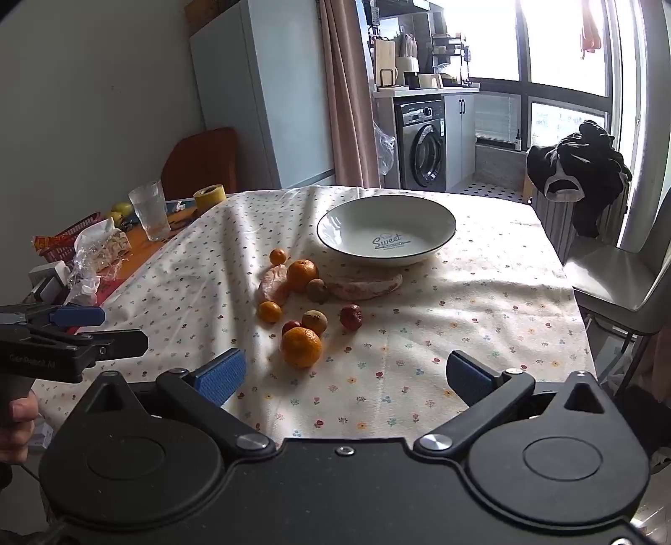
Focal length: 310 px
Query: Given the floral tablecloth at (420, 336) and the surface at (149, 241), return the one farther from the camera.
Result: Farther: the surface at (149, 241)
Query: Given the surface at (310, 453) and the surface at (159, 117), return the one farther from the camera.
Result: Farther: the surface at (159, 117)
Query: Given the surface at (559, 227) and the surface at (485, 181), return the one farther from the camera.
Result: Farther: the surface at (485, 181)
Query: For the log: distance between the floral tablecloth at (420, 336) and the surface at (348, 76)? Use inches.
Result: ~51.7 inches
